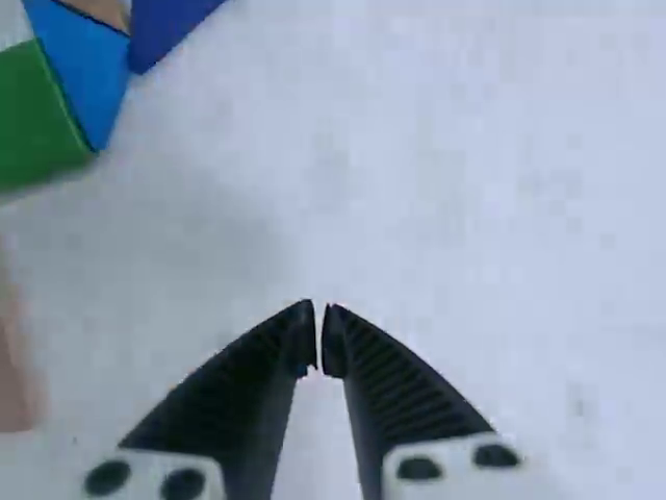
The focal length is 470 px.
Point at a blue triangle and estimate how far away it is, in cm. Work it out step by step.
Position in the image: (86, 52)
Edges: (58, 76), (128, 44)
Span in the image = sqrt((128 - 58)^2 + (76 - 44)^2) = 77 px
Physical span ≈ 2.4 cm
Depth = focal length * physical span / span in the image = 470 * 2.4 / 77 = 14.6 cm
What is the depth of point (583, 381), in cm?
16.5
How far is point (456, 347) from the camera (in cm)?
16.2
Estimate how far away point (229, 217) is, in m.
0.153
